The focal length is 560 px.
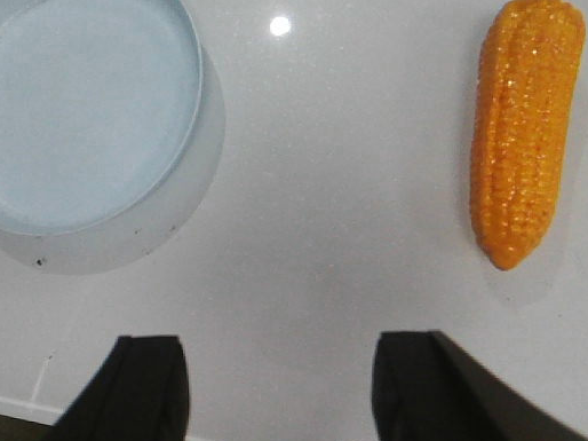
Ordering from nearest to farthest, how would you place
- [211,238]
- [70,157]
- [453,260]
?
[453,260] < [211,238] < [70,157]

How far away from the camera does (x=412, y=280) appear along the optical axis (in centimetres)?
30.1

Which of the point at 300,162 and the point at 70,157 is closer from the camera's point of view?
the point at 300,162

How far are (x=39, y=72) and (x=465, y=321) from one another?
0.303 m

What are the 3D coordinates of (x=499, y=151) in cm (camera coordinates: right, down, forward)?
(9.5, -3.2, 26.9)

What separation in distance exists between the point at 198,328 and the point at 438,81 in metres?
0.193

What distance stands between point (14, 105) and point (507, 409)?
14.47 inches

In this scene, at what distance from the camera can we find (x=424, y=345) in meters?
0.107

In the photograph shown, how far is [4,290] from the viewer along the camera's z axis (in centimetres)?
33.8

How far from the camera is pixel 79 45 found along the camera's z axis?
36.5 cm

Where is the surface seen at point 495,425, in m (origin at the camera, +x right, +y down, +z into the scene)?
(0.028, 0.028, 0.079)

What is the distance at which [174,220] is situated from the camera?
330 millimetres

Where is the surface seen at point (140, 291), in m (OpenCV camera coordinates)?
(-0.089, 0.041, 0.324)

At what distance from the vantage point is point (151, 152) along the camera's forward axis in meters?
0.341

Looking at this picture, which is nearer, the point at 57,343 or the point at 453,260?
the point at 453,260

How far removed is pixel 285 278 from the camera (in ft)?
1.024

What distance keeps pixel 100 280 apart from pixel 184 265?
0.173 feet

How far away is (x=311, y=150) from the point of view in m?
0.325

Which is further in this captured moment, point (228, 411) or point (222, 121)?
point (222, 121)

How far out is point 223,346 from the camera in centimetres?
30.9

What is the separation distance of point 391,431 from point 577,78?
24.1cm

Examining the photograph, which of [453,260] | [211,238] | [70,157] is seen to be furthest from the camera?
[70,157]

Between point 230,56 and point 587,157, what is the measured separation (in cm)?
20.7
